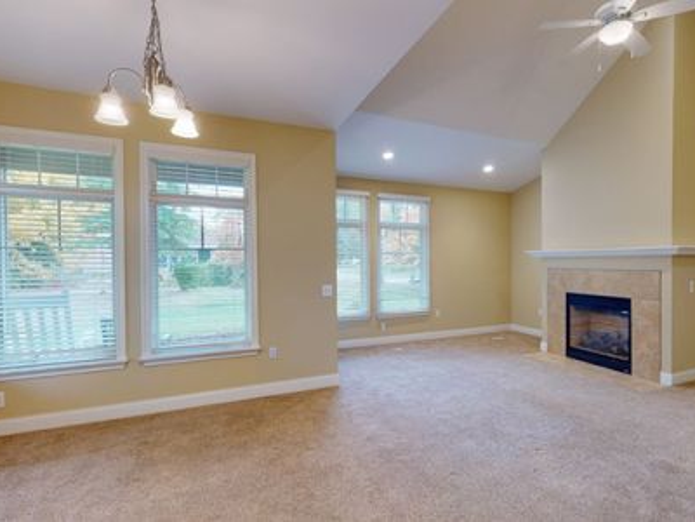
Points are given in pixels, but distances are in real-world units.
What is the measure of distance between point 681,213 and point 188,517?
16.5ft

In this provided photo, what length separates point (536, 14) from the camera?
3.68m

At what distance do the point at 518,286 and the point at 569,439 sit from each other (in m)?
4.53

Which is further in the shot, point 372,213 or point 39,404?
point 372,213

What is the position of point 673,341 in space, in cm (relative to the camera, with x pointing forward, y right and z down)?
(386, 346, 86)

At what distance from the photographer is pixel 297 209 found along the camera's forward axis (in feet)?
13.9

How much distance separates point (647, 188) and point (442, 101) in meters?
2.47

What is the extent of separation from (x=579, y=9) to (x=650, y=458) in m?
4.00

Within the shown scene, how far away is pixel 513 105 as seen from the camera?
4.67 m

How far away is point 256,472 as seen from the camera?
272 centimetres

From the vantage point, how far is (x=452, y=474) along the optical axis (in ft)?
8.18

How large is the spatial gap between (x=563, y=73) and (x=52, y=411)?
5.99 metres

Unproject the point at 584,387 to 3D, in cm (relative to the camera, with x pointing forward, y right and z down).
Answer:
(394, 249, 132)

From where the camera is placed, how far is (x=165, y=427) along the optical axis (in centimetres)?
354

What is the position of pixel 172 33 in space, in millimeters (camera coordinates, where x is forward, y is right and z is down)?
(2814, -1095, -1464)

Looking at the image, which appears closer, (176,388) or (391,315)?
(176,388)

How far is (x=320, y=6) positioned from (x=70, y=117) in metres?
2.39

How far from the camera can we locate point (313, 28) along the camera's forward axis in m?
2.70

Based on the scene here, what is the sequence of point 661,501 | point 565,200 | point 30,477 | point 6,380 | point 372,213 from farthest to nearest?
point 372,213
point 565,200
point 6,380
point 30,477
point 661,501

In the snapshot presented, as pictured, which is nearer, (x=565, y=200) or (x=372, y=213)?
(x=565, y=200)

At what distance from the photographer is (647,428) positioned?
9.57 ft

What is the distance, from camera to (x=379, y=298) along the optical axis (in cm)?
640

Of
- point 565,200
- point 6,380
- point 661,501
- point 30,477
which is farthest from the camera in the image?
point 565,200
